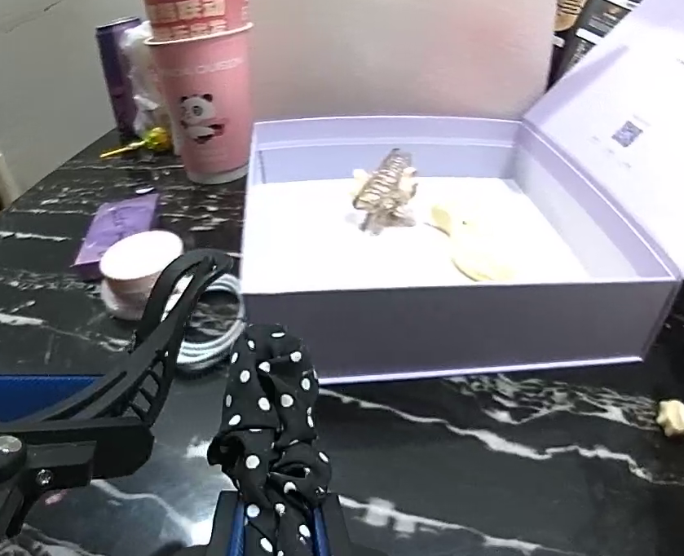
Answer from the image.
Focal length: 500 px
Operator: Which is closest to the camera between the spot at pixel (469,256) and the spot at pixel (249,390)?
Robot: The nearer one is the spot at pixel (249,390).
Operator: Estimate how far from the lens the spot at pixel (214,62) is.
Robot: 14.0 inches from the camera.
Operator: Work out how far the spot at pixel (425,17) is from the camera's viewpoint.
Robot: Roughly 14.3 inches from the viewpoint.
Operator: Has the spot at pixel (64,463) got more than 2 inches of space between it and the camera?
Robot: Yes
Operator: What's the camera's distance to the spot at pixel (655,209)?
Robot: 9.9 inches or so.
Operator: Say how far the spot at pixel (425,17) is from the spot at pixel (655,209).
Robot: Estimated: 9.0 inches.
